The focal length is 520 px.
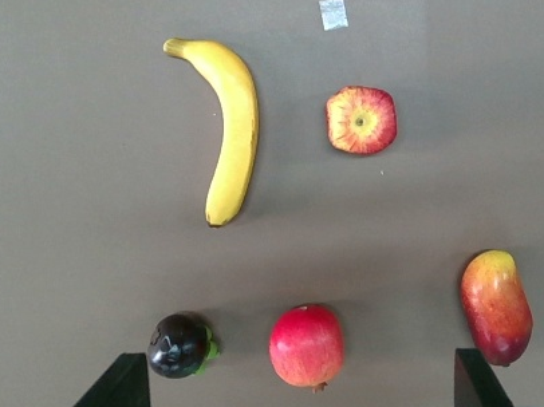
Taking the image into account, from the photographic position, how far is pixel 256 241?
0.559 metres

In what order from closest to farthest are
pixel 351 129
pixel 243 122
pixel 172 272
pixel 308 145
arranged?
pixel 351 129
pixel 243 122
pixel 308 145
pixel 172 272

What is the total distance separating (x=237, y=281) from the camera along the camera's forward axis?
0.570m

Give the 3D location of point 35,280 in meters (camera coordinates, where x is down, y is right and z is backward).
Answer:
(0.080, -0.249, -0.592)

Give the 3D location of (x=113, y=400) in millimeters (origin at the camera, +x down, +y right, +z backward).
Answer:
(48, -38, -135)

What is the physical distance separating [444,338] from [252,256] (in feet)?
0.745

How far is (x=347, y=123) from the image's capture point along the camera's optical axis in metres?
0.465

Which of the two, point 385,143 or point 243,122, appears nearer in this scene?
point 385,143

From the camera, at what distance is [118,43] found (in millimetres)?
530

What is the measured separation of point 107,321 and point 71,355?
2.25 inches

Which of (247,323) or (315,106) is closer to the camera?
(315,106)

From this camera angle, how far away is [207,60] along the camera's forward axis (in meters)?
0.495

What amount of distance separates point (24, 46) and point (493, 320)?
541mm

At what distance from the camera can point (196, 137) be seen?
543mm

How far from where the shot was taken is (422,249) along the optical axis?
0.542 meters

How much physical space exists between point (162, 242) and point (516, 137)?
38.6cm

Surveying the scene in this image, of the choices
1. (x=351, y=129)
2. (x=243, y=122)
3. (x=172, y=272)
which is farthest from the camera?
(x=172, y=272)

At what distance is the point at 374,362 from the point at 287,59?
33.9cm

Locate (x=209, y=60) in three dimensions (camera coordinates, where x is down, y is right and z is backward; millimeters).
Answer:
(-136, -59, -494)

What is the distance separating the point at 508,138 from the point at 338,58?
0.638 feet

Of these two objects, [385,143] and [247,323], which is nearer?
[385,143]

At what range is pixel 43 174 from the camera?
0.567 metres

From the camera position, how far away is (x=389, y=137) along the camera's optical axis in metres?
0.464
